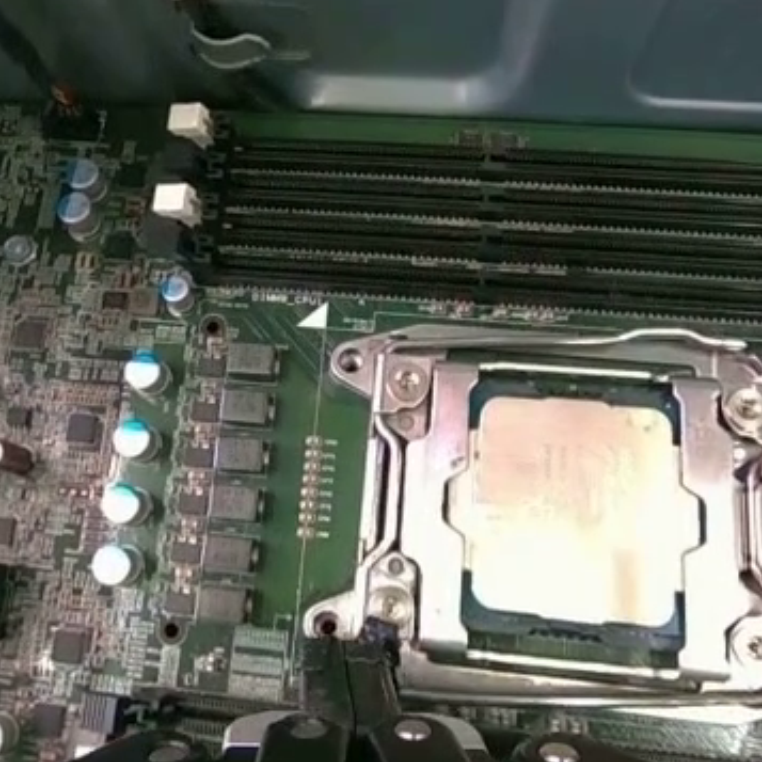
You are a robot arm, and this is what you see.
In this image, is the small square silvery-grey cpu narrower than 10 cm? Return JSON.
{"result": true}
Give the depth of the small square silvery-grey cpu relative to the camera. Report lengths in cm. Return JSON.
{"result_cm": 16.9}
